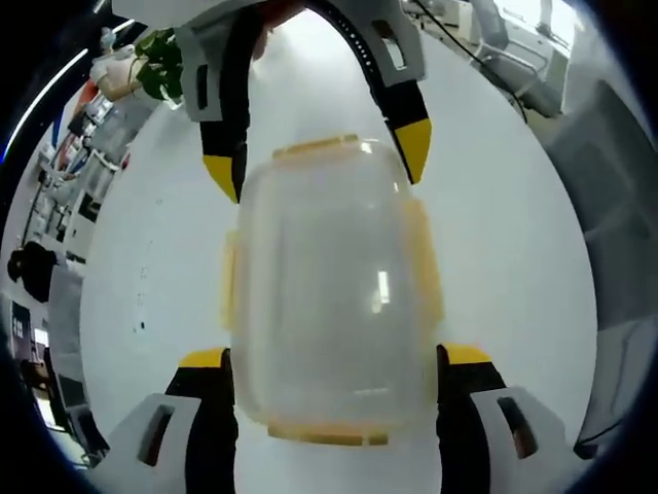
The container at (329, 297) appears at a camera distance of 184 millimetres.
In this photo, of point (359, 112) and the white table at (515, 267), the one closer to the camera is the white table at (515, 267).
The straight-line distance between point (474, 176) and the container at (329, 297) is 186 millimetres.
